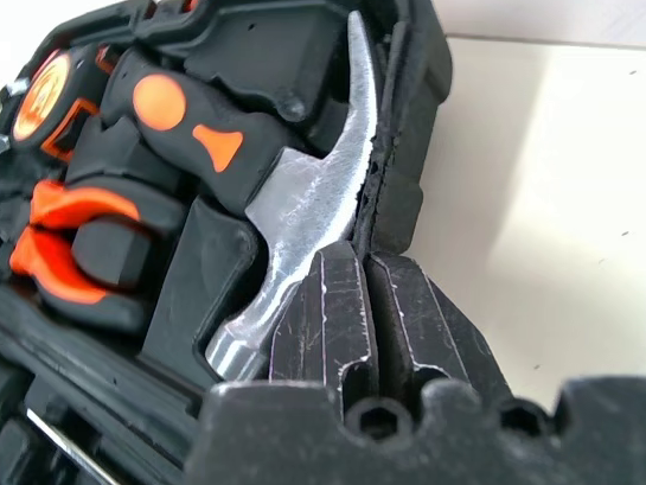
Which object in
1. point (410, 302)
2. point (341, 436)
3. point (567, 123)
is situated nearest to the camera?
point (341, 436)

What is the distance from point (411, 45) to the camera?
0.10 meters

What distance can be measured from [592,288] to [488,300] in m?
0.02

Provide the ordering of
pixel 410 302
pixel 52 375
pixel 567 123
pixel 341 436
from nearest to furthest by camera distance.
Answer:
pixel 341 436 → pixel 410 302 → pixel 567 123 → pixel 52 375

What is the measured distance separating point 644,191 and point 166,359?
131 mm

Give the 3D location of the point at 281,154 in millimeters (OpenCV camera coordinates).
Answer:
(-11, -23, 122)

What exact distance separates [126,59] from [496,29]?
129 millimetres

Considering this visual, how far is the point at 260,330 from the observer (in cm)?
11.9

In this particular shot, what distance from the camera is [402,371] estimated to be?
0.06 m

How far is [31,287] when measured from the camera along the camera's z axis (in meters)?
0.17

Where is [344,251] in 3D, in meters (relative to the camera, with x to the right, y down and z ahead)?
(0.004, 0.002, 0.094)

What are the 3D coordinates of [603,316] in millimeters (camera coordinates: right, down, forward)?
(64, 17, 105)

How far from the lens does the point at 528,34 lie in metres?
0.14

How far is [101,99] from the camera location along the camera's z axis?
0.18 metres

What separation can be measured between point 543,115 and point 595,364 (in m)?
0.07

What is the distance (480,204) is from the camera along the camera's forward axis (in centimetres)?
12.8

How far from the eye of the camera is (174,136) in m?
0.14

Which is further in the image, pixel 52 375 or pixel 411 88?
pixel 52 375

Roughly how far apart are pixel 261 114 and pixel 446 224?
0.06 metres

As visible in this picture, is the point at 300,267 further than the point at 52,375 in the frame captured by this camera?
No

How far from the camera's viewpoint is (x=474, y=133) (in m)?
0.14

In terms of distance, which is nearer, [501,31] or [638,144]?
[638,144]

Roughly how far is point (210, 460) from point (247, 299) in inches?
3.42
